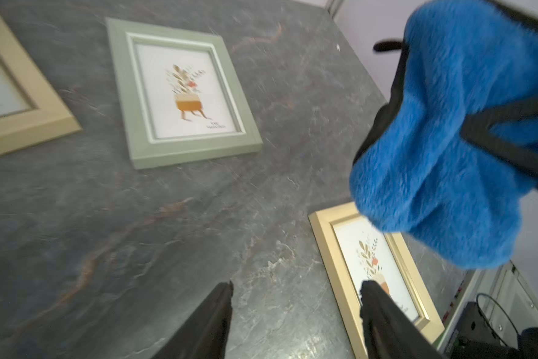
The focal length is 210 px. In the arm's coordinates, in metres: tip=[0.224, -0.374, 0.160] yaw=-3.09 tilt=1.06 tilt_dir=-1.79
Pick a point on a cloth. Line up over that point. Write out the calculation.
Cloth: at (457, 139)
Where the gripper would land: (229, 300)
Gap right in the image ≈ 0.092 m
Gap up in the image ≈ 0.080 m
Image right, in the arm's axes = (cos(yaw), sin(yaw)) = (cos(-3.09), sin(-3.09)) = (-0.999, -0.052)
Image up, in the arm's axes = (-sin(yaw), cos(yaw)) = (0.052, -0.999)
Move = gap right × image right + gap up × image up = 0.092 × (-0.999, -0.052) + 0.080 × (0.052, -0.999) = (-0.088, -0.085) m
Target = tip + move = (0.224, -0.374) + (-0.088, -0.085) = (0.136, -0.459) m
Length of the move = √((-0.088)² + (-0.085)²) = 0.122 m
Lined up before moving (within 0.02 m)? 0.122 ≥ 0.02, so no
